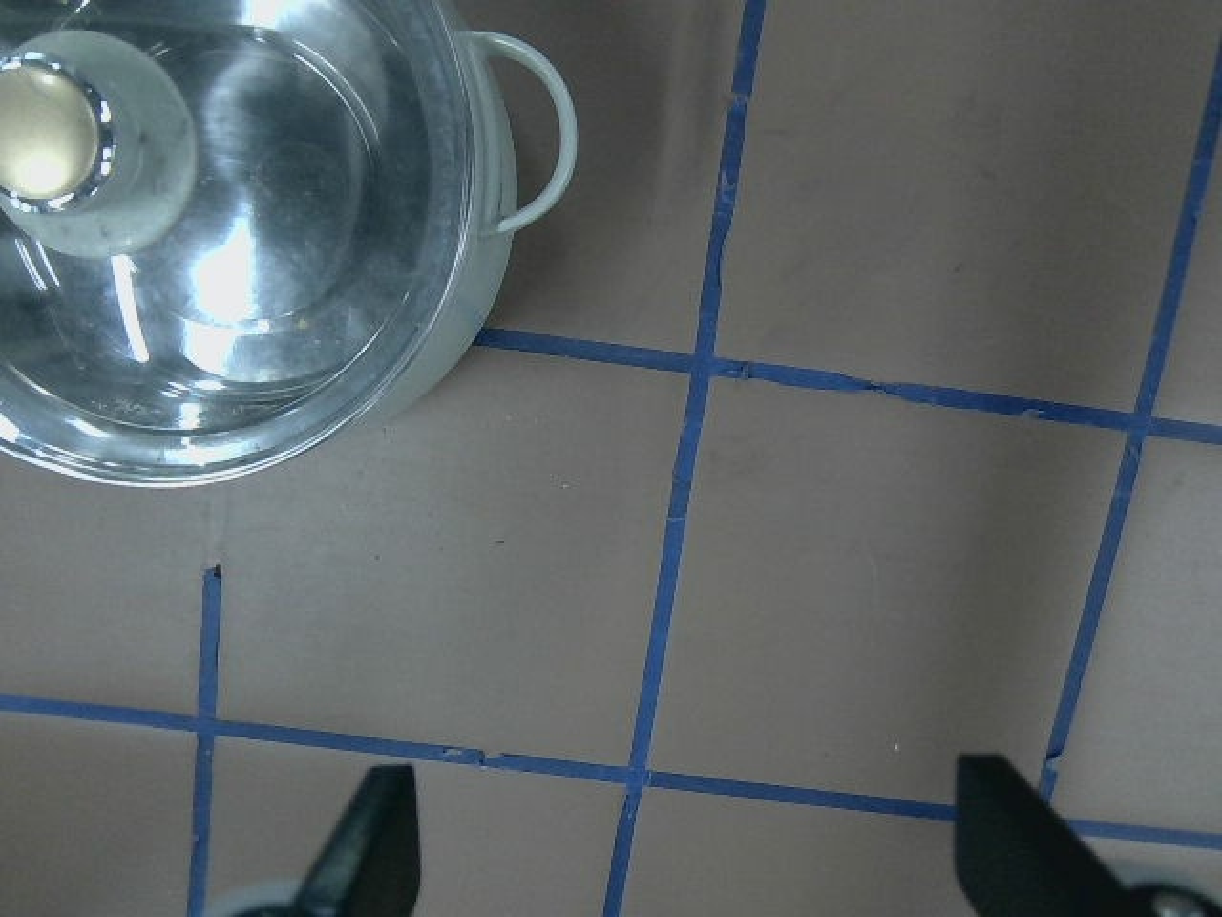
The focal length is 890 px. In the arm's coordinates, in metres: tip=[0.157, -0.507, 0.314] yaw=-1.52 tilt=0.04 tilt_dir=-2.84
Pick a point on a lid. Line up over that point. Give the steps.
Lid: pixel (235, 176)
Where the gripper would land: (632, 477)
Error right in the image: about -0.170 m
Error up in the image: about 0.149 m
Image right, in the arm's axes = (cos(yaw), sin(yaw)) = (cos(-1.52), sin(-1.52)) = (0.051, -0.999)
Image up, in the arm's axes = (-sin(yaw), cos(yaw)) = (0.999, 0.051)
Move = error right * image right + error up * image up = -0.170 * (0.051, -0.999) + 0.149 * (0.999, 0.051) = (0.140, 0.177) m
New position = tip + move = (0.157, -0.507) + (0.140, 0.177) = (0.297, -0.330) m
Distance to move = sqrt(0.140^2 + 0.177^2) = 0.226 m
Lined up before the move (within 0.02 m)? 0.226 >= 0.02, so no
